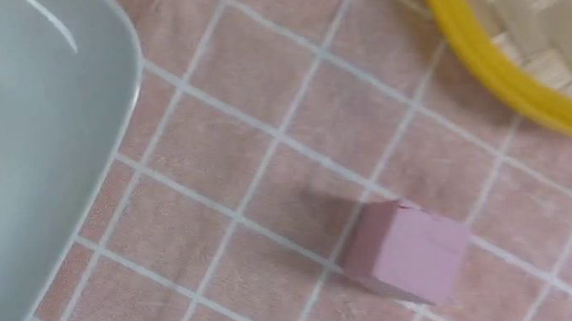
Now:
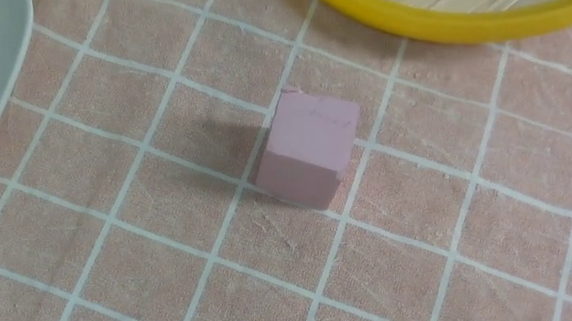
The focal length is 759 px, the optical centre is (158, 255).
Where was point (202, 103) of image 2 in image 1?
[302, 168]
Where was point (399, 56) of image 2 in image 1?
[514, 125]
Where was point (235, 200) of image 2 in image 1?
[320, 283]
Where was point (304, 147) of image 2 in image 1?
[409, 275]
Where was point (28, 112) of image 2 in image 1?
[118, 165]
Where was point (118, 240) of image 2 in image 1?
[203, 320]
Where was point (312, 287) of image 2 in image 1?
out of view
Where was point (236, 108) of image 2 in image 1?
[335, 176]
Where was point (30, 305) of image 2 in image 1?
out of view
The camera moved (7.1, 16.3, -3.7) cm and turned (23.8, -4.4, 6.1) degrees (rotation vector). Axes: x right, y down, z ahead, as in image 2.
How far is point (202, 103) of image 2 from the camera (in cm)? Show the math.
Same point in image 1: (302, 168)
Lens distortion: small
Corrected for the turn = (302, 168) rotated by (-23.8, 4.4, -6.1) degrees = (377, 472)
Disparity in y = 472 - 103 = 369 px
Pixels from centre = 472 - 255 = 217 px
Depth = (focal length * move down - pixels from centre * move ahead) / disparity = (759 * 16.3 - 217 * (-3.7)) / 369 = (12371.7 - (-802.9)) / 369 = 13174.6 / 369 = 35.7 cm
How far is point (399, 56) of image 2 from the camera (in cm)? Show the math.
Same point in image 1: (514, 125)
Lens distortion: small
Corrected for the turn = (514, 125) rotated by (-23.8, 4.4, -6.1) degrees = (591, 403)
Disparity in y = 403 - 56 = 347 px
Pixels from centre = 403 - 255 = 148 px
Depth = (focal length * move down - pixels from centre * move ahead) / disparity = (759 * 16.3 - 148 * (-3.7)) / 347 = (12371.7 - (-547.6)) / 347 = 12919.3 / 347 = 37.2 cm
